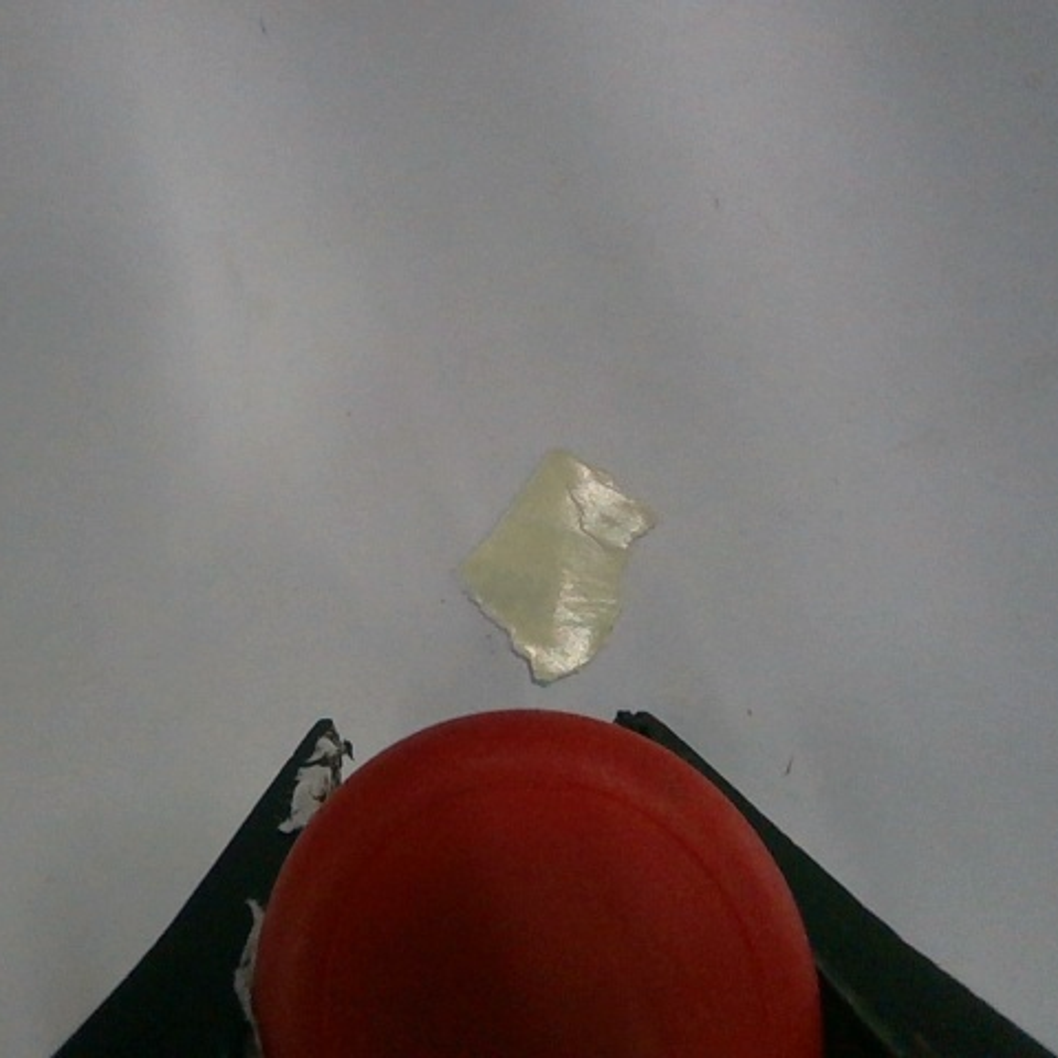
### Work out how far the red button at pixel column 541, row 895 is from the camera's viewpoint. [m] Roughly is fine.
0.06

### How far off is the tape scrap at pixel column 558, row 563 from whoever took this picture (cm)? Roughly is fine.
15

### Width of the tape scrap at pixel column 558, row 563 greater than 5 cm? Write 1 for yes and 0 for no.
0

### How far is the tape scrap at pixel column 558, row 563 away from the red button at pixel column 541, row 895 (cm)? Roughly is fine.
9

